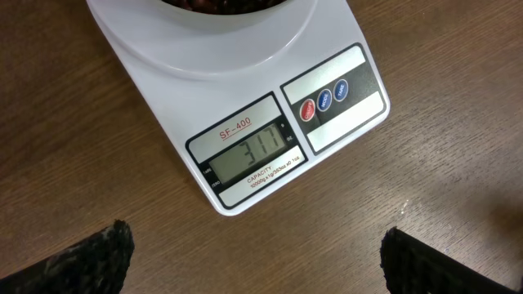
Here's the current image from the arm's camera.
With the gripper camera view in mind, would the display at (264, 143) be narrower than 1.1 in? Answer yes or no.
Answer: Yes
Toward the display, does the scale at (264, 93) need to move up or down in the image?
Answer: Down
